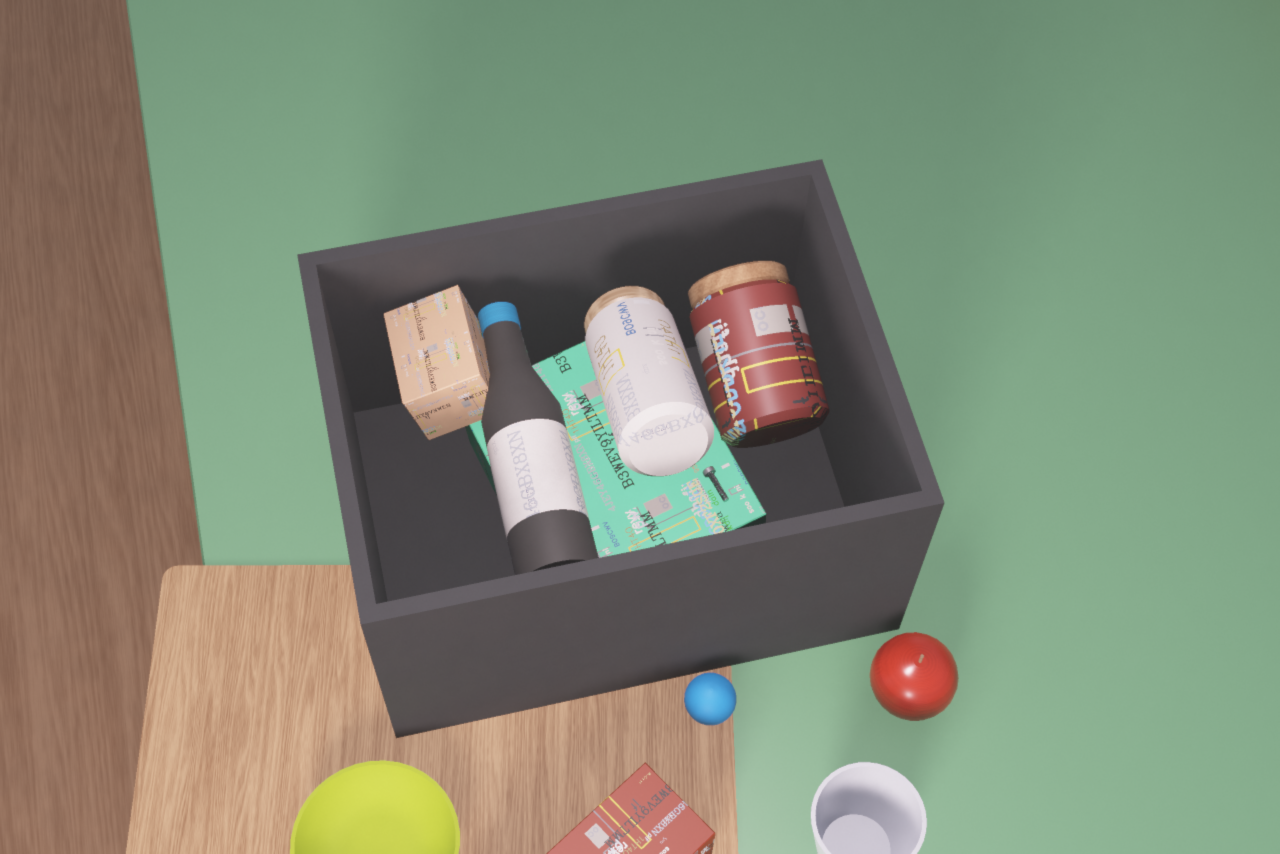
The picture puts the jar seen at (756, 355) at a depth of 1.29 m.
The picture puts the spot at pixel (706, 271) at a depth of 1.43 m.
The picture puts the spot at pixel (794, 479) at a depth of 1.46 m.
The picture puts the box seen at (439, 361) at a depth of 1.31 m.
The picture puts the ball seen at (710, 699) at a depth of 1.33 m.
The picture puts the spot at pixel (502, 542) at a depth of 1.43 m.
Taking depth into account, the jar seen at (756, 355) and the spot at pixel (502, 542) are 0.28 m apart.
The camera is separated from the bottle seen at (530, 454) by 1.26 m.
